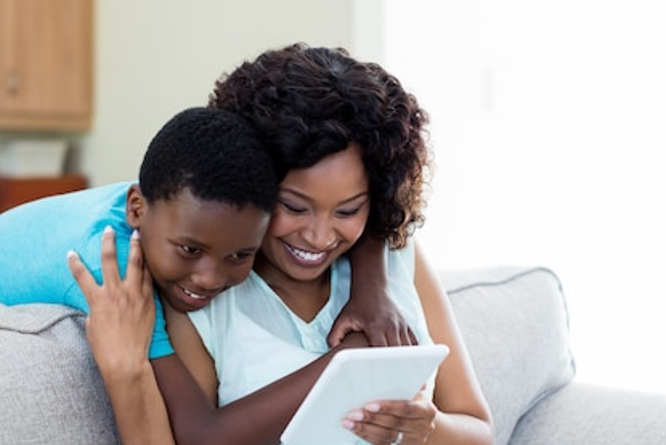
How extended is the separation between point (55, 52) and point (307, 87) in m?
3.06

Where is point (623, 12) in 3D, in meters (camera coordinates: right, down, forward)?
(0.85, -0.61, 3.40)

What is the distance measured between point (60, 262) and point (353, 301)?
1.19ft

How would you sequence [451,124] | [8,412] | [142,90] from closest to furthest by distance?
[8,412], [451,124], [142,90]

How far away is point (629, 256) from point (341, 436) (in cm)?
226

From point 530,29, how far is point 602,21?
255 mm

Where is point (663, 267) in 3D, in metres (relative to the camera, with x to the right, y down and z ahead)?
(0.98, 0.13, 3.45)

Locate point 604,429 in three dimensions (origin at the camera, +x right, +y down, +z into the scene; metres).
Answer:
(0.44, 0.34, 1.88)

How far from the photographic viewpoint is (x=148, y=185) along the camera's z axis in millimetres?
1281

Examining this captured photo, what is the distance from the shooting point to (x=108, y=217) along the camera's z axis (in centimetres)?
134

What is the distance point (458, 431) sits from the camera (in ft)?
4.77

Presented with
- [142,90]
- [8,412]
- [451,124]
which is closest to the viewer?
[8,412]

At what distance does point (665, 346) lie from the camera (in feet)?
11.4

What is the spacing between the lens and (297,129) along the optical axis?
4.34 feet

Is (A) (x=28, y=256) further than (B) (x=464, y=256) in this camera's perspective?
No

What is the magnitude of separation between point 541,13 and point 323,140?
209 cm

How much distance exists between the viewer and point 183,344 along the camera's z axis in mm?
1371

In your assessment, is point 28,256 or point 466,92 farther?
point 466,92

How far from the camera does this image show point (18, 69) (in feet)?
13.7

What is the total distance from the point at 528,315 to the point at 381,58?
3.72 feet

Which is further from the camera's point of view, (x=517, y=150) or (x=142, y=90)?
(x=142, y=90)

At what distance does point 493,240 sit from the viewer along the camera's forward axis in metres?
3.23

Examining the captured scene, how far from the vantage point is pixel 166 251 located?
49.5 inches
